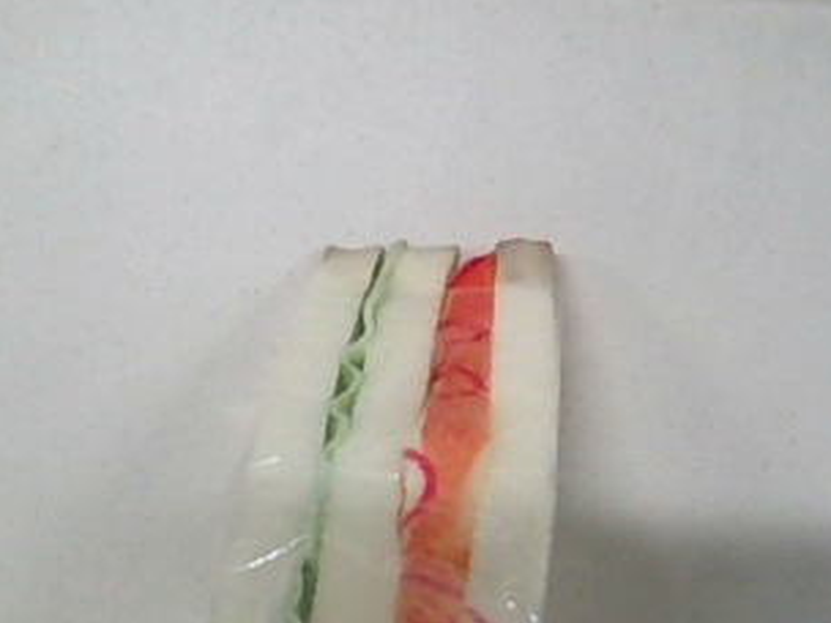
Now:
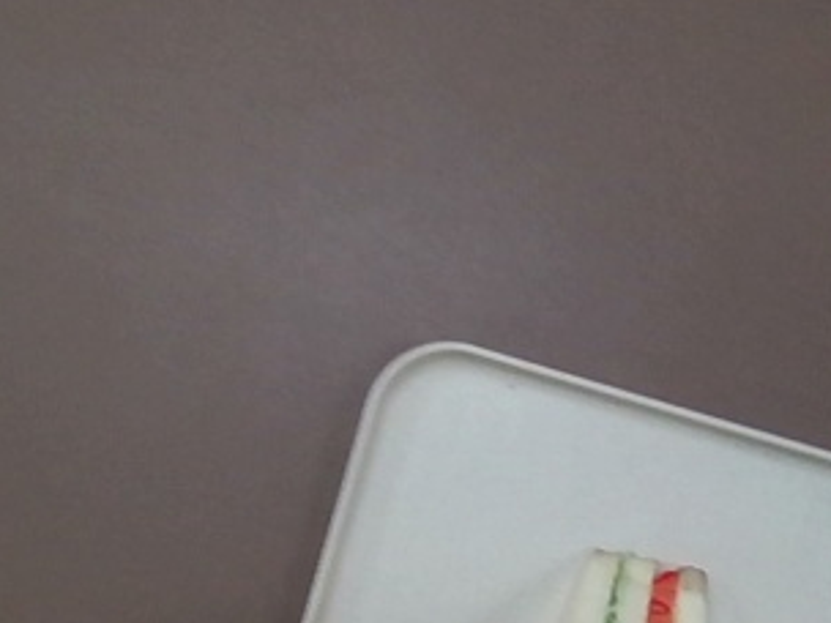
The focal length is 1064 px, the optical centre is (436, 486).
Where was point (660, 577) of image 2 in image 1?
[459, 275]
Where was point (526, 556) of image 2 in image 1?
[196, 293]
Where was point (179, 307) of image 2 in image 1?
out of view
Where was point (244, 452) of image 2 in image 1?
out of view
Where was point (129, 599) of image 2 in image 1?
out of view
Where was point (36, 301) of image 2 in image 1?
out of view
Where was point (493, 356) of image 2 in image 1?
out of view
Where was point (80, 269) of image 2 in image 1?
out of view
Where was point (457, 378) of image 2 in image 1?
out of view
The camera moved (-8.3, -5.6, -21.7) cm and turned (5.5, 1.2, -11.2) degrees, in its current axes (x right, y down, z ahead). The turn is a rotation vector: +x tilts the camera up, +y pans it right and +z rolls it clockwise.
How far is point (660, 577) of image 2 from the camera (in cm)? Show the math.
In image 1: (459, 275)
Lens distortion: small
With the camera's turn undone = (459, 275) rotated by (-5.5, -1.2, 11.2) degrees = (467, 385)
Parallax in x = 467 − 660 = -193 px
Pixels from centre = 467 − 436 = 31 px
Depth = (focal length × move right − pixels from centre × move ahead) / parallax = (1064 × (-8.3) − 31 × (-21.7)) / (-193) = (-8831.2 − (-672.7)) / (-193) = -8158.5 / (-193) = 42.3 cm
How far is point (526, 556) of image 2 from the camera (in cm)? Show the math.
In image 1: (196, 293)
Lens distortion: small
With the camera's turn undone = (196, 293) rotated by (-5.5, -1.2, 11.2) degrees = (208, 351)
Parallax in x = 208 − 526 = -318 px
Pixels from centre = 208 − 436 = -228 px
Depth = (focal length × move right − pixels from centre × move ahead) / parallax = (1064 × (-8.3) − (-228) × (-21.7)) / (-318) = (-8831.2 − 4947.6) / (-318) = -13778.8 / (-318) = 43.3 cm
